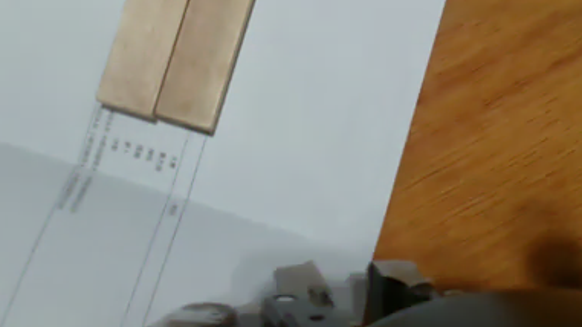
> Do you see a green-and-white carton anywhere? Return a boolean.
False
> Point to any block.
(187, 32)
